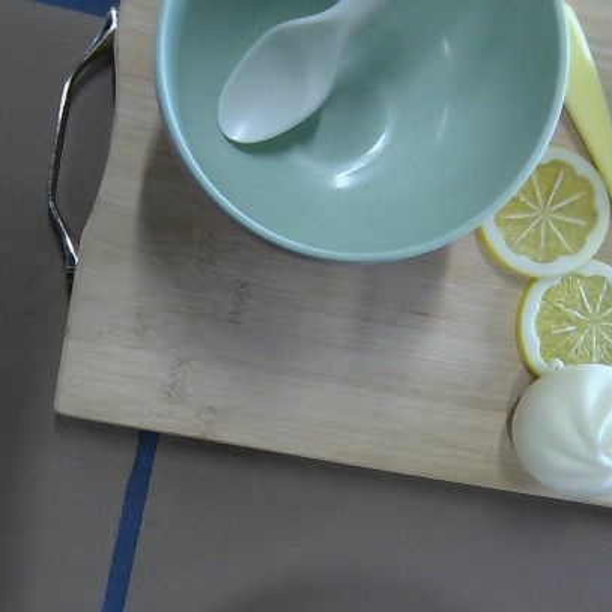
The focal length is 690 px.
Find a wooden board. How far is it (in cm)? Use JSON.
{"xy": [212, 334], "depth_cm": 30.6}
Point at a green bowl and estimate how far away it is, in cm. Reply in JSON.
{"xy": [436, 121], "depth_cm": 27.0}
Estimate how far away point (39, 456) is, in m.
0.32
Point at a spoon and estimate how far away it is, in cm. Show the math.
Pixel: (286, 74)
Opposite edges: (263, 33), (331, 88)
Apparent size = √((331 − 263)² + (88 − 33)²) = 87 px
True size ≈ 3.3 cm
Depth = focal length × true size / apparent size = 690 × 3.3 / 87 = 26.2 cm
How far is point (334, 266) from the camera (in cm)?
30.7
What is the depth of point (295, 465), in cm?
32.3
